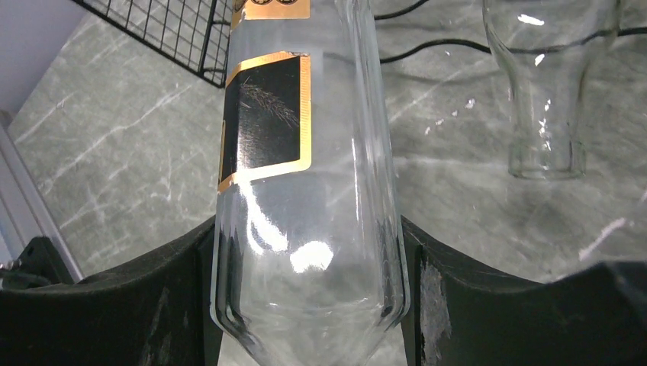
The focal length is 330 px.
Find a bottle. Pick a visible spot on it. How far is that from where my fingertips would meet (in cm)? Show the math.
Where the fingertips would meet: at (316, 223), depth ≈ 14.9 cm
Bottle: at (310, 284), depth ≈ 9.9 cm
Ahead = object depth − fingertip depth = 9.9 − 14.9 = -5.0 cm
Right of the fingertips ≈ 0.0 cm
Down from the fingertips ≈ 1.2 cm
Distance = √(ahead² + right² + down²) = √((-5.0)² + 0.0² + 1.2²) = 5.1 cm
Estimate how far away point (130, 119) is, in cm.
32.0
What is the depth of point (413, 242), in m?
0.118
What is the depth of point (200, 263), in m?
0.107
